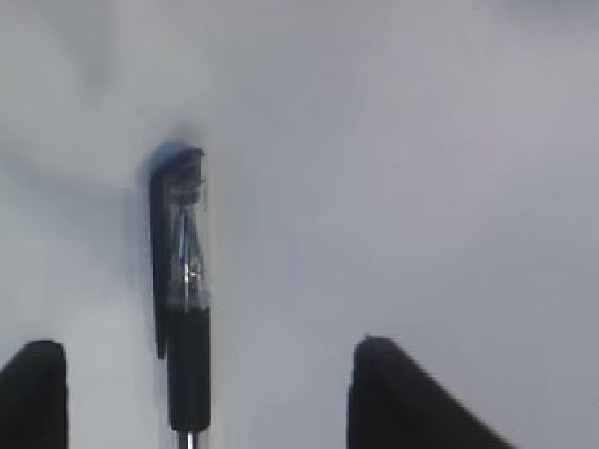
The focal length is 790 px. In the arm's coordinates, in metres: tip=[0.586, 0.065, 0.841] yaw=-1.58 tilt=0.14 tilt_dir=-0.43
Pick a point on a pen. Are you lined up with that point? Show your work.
Pen: at (177, 182)
Going straight down, the gripper lands at: (189, 264)
Offset right in the picture ≈ -0.003 m
Offset up in the picture ≈ 0.019 m
Picture right, in the arm's axes = (cos(yaw), sin(yaw)) = (cos(-1.58), sin(-1.58)) = (-0.009, -1.000)
Picture up, in the arm's axes = (-sin(yaw), cos(yaw)) = (1.000, -0.009)
Move = offset right · picture right + offset up · picture up = -0.003 · (-0.009, -1.000) + 0.019 · (1.000, -0.009) = (0.019, 0.003) m
Target = tip + move = (0.586, 0.065) + (0.019, 0.003) = (0.605, 0.068) m
Distance to move = √(0.019² + 0.003²) = 0.019 m
Lined up (within 0.02 m)? 0.019 < 0.02, so yes
